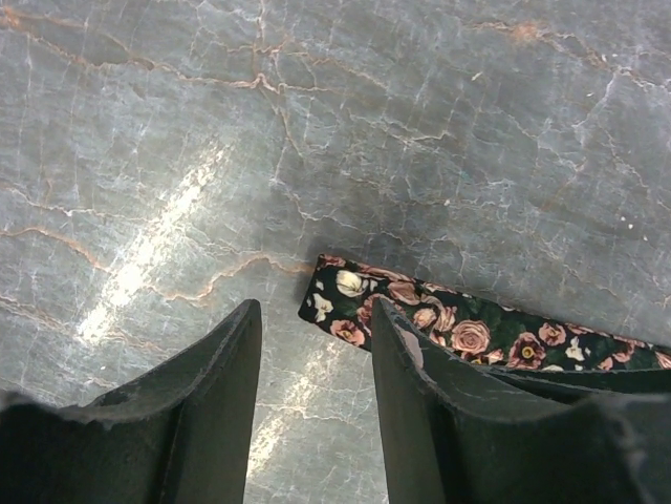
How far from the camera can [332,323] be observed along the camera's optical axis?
0.784ft

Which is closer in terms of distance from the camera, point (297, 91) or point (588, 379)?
point (588, 379)

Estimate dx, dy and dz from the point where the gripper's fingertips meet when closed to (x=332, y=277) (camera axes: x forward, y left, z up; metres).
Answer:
(0.089, -0.005, 0.006)

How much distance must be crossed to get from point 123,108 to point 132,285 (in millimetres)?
93

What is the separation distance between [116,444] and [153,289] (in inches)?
8.43

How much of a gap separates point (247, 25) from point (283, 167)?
75 mm

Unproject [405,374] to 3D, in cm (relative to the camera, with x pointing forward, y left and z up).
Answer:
(8.7, -1.3, -2.3)

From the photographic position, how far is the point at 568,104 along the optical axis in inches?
10.53

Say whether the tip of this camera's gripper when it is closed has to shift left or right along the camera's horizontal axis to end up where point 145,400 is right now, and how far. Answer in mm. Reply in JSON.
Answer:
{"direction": "left", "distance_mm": 23}

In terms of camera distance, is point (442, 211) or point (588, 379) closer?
point (588, 379)

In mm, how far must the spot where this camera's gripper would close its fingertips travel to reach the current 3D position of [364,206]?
119

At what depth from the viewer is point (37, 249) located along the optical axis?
231 millimetres

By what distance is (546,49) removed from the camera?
0.855 ft

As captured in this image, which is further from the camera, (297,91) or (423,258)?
(423,258)

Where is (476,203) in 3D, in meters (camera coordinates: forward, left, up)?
(0.267, -0.082, 0.028)

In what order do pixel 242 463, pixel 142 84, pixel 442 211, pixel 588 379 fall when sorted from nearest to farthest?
pixel 242 463 → pixel 588 379 → pixel 142 84 → pixel 442 211

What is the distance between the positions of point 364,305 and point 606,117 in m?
0.185

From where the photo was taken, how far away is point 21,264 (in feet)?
0.758

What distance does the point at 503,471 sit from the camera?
50mm

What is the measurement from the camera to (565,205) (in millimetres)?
277

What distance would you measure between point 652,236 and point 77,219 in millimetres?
340

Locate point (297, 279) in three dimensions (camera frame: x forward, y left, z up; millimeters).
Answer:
(256, 22, -16)

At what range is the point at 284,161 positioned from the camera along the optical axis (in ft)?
0.806

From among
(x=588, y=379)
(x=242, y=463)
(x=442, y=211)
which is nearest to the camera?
(x=242, y=463)

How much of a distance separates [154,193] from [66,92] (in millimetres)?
65

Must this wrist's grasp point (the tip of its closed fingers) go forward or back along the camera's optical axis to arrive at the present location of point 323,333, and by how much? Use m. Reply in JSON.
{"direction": "forward", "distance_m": 0.114}

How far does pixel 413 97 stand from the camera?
0.827 feet
